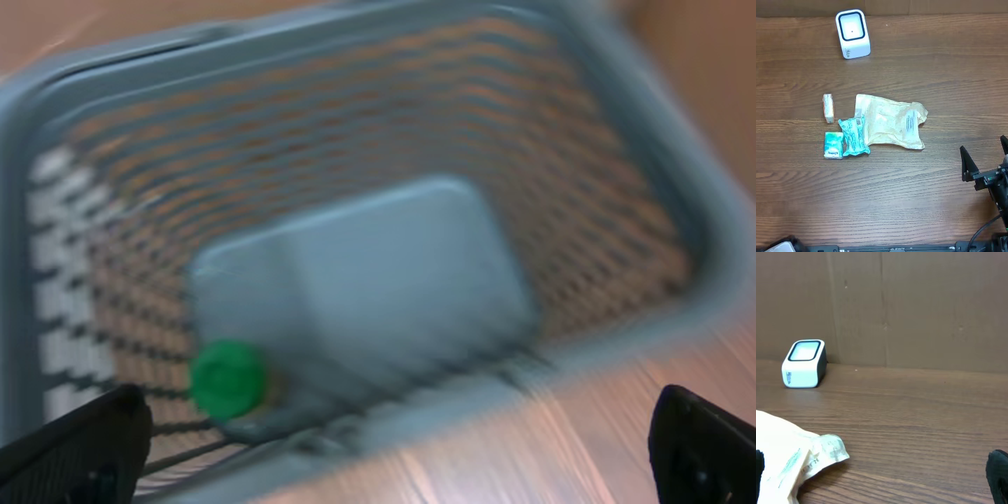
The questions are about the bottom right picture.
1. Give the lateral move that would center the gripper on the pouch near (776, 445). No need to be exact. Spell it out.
Fifteen centimetres to the left
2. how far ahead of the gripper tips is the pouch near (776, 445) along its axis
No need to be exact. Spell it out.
Eighteen centimetres
